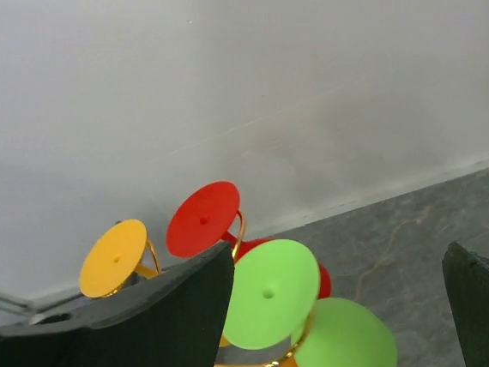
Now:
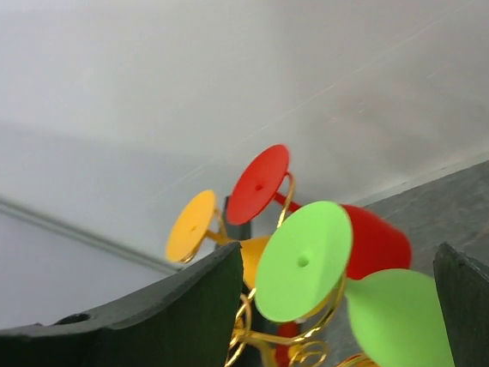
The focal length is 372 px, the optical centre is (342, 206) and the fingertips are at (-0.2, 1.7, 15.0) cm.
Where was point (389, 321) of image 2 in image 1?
[329, 345]
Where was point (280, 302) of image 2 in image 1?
[248, 331]
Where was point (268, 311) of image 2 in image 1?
[235, 340]
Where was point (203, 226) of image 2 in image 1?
[134, 258]
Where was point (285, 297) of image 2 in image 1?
[253, 326]
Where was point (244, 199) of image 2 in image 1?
[186, 232]
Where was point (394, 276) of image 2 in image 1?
[332, 304]
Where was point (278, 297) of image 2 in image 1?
[245, 327]
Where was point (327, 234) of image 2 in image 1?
[297, 269]
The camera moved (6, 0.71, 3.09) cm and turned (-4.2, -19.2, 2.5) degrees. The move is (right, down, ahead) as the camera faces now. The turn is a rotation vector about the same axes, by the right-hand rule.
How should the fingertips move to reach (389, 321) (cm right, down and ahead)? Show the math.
In image 1: (329, 345)
Lens distortion: small
With the camera's turn undone = (329, 345) rotated by (4.2, 19.2, -2.5) degrees = (462, 318)
Disparity in x = 462 − 389 = 73 px
Pixels from centre = 462 − 342 = 120 px
Depth = (focal length × move right − pixels from centre × move ahead) / disparity = (372 × 6 − 120 × 3.09) / 73 = (2232 − 370.8) / 73 = 1861.2 / 73 = 25.5 cm
Right of the camera = (x − centre x) × depth / focal length = (389 − 342) × 25.5 / 372 = 3.2 cm
Down from the camera = (y − centre y) × depth / focal length = (321 − 206) × 25.5 / 372 = 7.9 cm
Offset = (right, down, depth) − fingertips = (3.2, 7.9, 25.5) − (-0.2, 1.7, 15.0) = (3.4, 6.2, 10.5) cm
Would the fingertips close on that exact spot? no
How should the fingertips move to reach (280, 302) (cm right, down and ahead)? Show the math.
In image 1: (248, 331)
Lens distortion: small
With the camera's turn undone = (248, 331) rotated by (4.2, 19.2, -2.5) degrees = (380, 300)
Disparity in x = 380 − 280 = 100 px
Pixels from centre = 380 − 342 = 38 px
Depth = (focal length × move right − pixels from centre × move ahead) / disparity = (372 × 6 − 38 × 3.09) / 100 = (2232 − 117.42) / 100 = 2114.58 / 100 = 21.1 cm
Right of the camera = (x − centre x) × depth / focal length = (280 − 342) × 21.1 / 372 = -3.5 cm
Down from the camera = (y − centre y) × depth / focal length = (302 − 206) × 21.1 / 372 = 5.4 cm
Offset = (right, down, depth) − fingertips = (-3.5, 5.4, 21.1) − (-0.2, 1.7, 15.0) = (-3.3, 3.7, 6.1) cm
Would the fingertips close on that exact spot? no
